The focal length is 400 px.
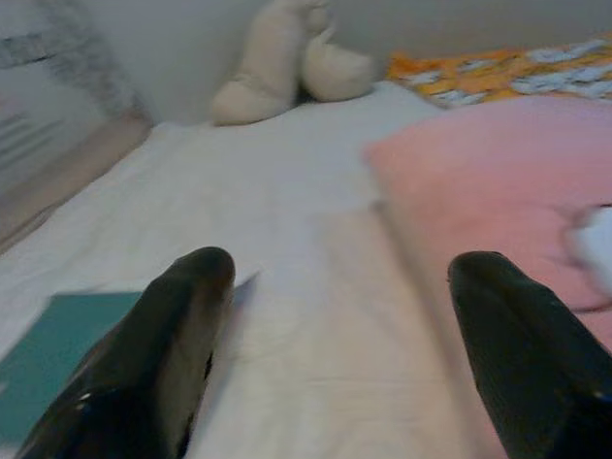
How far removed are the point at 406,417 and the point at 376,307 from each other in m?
0.107

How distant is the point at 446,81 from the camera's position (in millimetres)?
1041

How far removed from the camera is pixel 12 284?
52.0 centimetres

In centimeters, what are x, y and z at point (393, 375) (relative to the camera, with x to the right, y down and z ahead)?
(6.3, 10.6, 28.7)

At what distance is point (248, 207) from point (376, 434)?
1.311 feet

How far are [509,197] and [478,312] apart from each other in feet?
0.574

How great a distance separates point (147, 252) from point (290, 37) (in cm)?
78.8

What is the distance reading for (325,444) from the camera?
251 millimetres

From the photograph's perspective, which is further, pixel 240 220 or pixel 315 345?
pixel 240 220

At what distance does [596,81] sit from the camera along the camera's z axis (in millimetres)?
788

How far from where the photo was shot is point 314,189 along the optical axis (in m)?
0.604

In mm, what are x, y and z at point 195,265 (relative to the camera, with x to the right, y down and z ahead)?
(-25, 8, 90)

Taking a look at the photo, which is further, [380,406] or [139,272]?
[139,272]

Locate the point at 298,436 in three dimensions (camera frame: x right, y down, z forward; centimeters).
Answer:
(-0.5, 13.5, 25.9)

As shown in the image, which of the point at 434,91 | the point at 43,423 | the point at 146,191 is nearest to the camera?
the point at 43,423

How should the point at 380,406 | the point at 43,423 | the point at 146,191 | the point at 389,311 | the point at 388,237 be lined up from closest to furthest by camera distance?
the point at 43,423, the point at 380,406, the point at 389,311, the point at 388,237, the point at 146,191

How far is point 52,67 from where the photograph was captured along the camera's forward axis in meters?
0.930

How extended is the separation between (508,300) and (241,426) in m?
0.242

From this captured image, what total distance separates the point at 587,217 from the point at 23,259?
2.232 ft

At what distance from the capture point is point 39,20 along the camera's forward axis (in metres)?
0.934

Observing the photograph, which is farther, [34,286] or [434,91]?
[434,91]

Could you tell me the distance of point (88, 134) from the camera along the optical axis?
3.235ft

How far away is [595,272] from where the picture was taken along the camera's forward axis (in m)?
0.175
